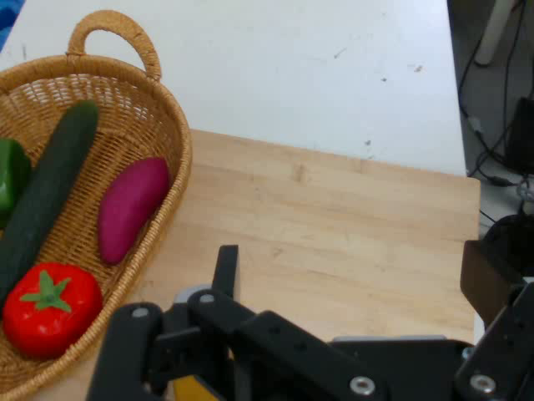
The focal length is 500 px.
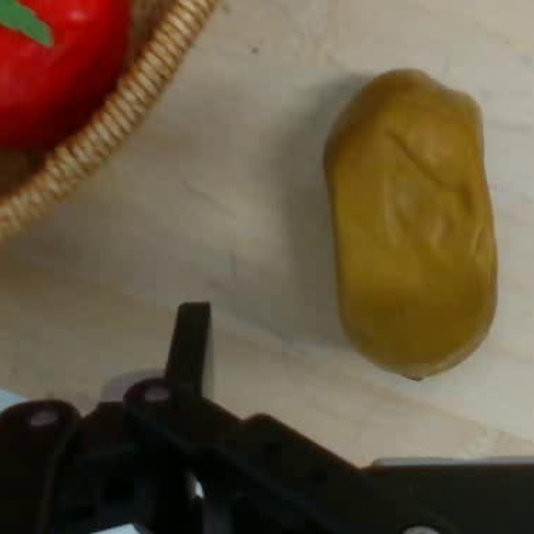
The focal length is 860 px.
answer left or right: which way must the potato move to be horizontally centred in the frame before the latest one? right
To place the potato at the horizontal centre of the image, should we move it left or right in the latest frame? left
